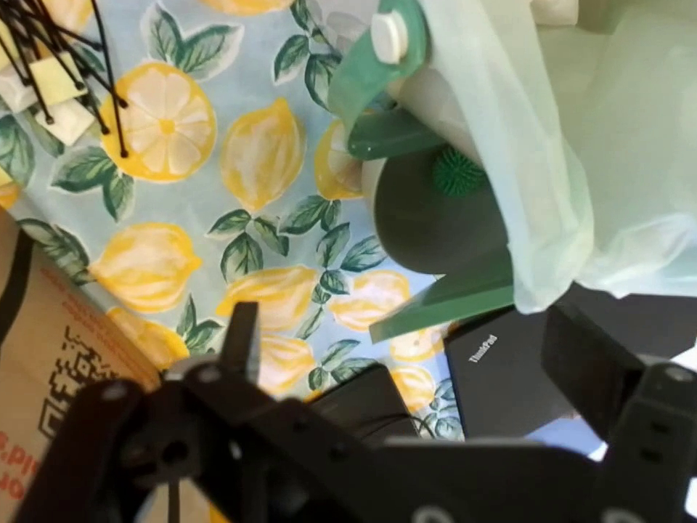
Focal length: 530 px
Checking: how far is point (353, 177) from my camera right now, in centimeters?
The estimated depth of point (353, 177) from the camera is 40.0 cm.
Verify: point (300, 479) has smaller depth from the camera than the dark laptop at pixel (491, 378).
Yep
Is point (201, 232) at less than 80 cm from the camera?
Yep
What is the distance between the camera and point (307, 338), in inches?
The distance between the lens and point (307, 338) is 18.3 in.
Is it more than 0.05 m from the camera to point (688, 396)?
Yep
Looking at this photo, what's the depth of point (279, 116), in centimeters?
From the viewpoint of this photo, point (279, 116) is 35.4 cm away.
